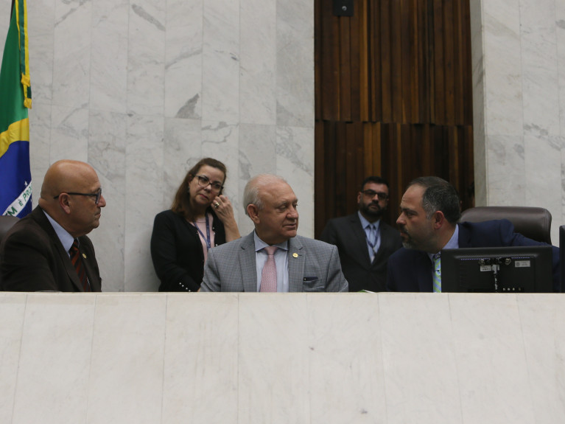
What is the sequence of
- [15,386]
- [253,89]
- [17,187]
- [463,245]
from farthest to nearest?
1. [253,89]
2. [17,187]
3. [463,245]
4. [15,386]

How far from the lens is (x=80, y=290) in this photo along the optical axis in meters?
2.88

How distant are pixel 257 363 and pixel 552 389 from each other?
2.99ft

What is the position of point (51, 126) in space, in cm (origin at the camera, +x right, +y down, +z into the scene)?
(-167, -62, 493)

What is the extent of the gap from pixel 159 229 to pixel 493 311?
9.33 feet

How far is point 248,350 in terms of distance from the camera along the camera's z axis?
2.10 m

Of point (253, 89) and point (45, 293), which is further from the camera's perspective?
point (253, 89)

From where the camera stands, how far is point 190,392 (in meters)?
2.03

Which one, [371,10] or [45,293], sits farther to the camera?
[371,10]

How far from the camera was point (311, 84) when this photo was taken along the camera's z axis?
5473 mm

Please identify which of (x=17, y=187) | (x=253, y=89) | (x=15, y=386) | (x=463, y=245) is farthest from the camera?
(x=253, y=89)

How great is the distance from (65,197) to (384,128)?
3.49 meters

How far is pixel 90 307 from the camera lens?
209cm

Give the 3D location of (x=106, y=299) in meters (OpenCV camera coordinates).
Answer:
(-0.54, 0.27, 2.10)

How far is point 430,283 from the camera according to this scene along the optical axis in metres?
3.52

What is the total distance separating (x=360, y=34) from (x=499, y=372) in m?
4.27

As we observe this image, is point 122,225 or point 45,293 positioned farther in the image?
point 122,225

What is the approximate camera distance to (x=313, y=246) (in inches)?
129

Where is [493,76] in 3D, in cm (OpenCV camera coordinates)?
(174, -112, 571)

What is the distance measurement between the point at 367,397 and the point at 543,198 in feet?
13.5

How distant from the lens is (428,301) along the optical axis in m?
2.21

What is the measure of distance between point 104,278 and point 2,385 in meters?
2.94

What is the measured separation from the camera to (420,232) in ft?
11.6
